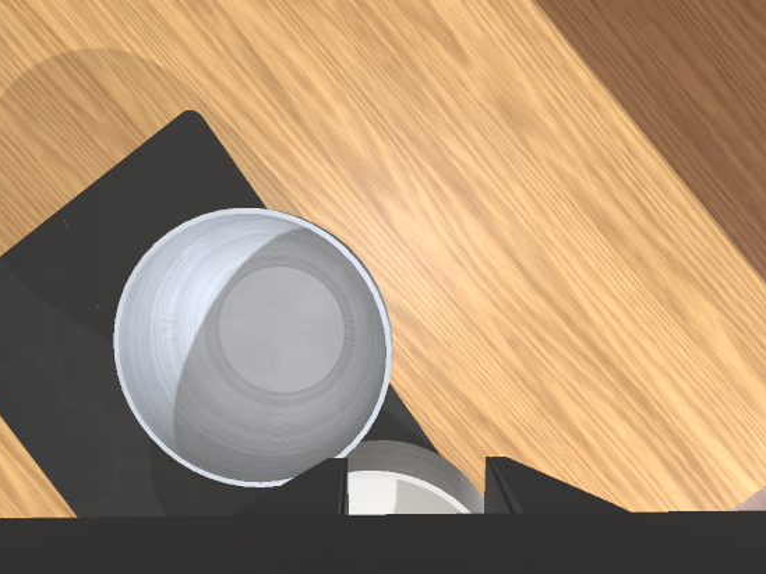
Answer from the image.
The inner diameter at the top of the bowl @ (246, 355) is 139 mm.
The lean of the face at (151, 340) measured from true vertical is 18 degrees.
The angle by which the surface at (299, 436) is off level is 61 degrees.
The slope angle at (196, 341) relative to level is 48 degrees.
